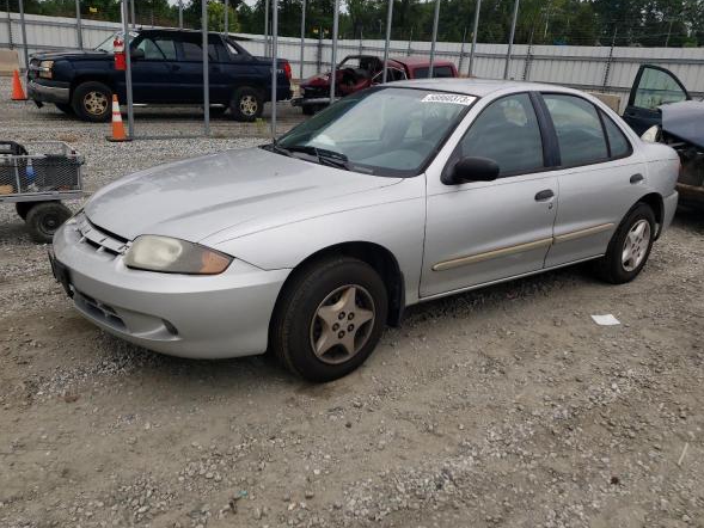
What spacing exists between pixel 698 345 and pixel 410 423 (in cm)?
224

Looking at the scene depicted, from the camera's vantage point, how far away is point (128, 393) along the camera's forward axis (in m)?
3.17

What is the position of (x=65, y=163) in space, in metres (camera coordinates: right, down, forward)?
(-2.35, -0.83, 5.09)

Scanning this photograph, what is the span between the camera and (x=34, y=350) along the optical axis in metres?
3.52

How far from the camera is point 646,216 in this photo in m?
4.91

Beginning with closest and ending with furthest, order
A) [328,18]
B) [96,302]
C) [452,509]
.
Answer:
[452,509] < [96,302] < [328,18]

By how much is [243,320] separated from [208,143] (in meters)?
8.29

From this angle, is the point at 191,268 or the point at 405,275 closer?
the point at 191,268

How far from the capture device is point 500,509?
8.25 feet

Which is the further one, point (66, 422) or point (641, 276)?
point (641, 276)

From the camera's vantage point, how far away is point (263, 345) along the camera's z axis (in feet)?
9.95

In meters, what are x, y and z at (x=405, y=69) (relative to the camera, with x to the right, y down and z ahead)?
(1.22, -4.40, 13.93)

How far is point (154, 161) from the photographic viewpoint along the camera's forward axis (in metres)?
8.78

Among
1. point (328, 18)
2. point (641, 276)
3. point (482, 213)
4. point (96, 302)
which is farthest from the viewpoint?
point (328, 18)

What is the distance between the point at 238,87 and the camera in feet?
43.8

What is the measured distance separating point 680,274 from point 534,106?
2.37m

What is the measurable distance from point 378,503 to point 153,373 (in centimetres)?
150

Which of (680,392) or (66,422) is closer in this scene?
(66,422)

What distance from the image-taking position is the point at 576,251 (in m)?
4.47

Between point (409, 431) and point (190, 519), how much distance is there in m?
1.09

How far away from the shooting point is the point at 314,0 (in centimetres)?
4088

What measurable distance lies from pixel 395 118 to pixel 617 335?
2.08 metres

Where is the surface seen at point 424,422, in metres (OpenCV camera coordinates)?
(0.36, 0.79, 3.06)
